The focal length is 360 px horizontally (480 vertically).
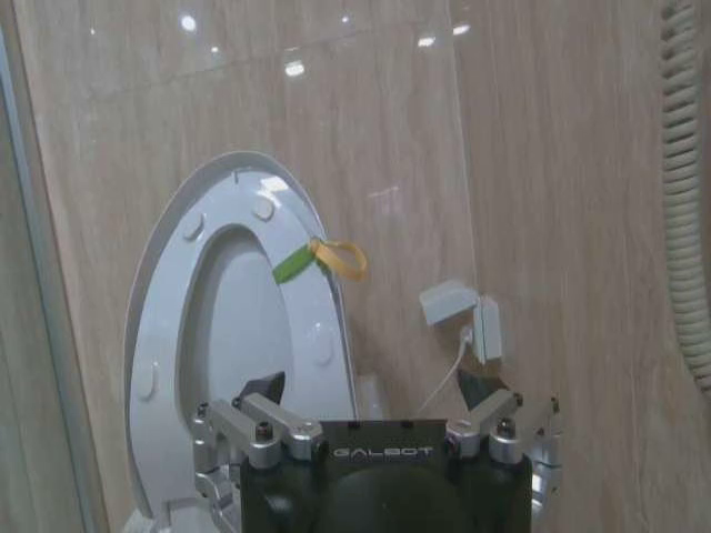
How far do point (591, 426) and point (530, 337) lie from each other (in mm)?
172

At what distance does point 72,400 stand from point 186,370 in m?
0.56

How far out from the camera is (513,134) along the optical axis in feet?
1.89

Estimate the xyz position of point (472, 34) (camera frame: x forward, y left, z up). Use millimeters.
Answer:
(733, -233, 369)

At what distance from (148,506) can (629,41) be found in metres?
0.76

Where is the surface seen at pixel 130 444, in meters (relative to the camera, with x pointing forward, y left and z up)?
(0.554, 0.358, -0.201)

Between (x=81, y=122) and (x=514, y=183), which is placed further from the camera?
(x=81, y=122)

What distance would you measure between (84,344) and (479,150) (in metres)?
1.04

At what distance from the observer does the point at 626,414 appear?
356 mm

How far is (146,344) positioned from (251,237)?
0.22 m

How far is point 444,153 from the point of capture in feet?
2.74

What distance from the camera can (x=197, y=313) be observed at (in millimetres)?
625

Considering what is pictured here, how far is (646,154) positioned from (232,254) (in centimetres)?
58.4

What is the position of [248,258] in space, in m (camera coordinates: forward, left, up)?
(0.641, 0.199, 0.021)

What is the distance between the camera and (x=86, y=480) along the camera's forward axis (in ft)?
3.01

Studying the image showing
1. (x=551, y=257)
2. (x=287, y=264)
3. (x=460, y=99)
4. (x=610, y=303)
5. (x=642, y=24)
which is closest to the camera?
(x=642, y=24)

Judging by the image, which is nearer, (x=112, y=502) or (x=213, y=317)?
(x=213, y=317)

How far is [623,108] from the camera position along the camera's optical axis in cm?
31.9

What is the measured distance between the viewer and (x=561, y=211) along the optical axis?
44.9cm

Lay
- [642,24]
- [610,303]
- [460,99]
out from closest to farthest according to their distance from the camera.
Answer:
[642,24], [610,303], [460,99]

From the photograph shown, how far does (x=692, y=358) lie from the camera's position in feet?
0.88

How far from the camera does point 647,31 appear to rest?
0.930ft

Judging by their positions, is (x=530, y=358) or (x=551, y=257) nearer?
(x=551, y=257)
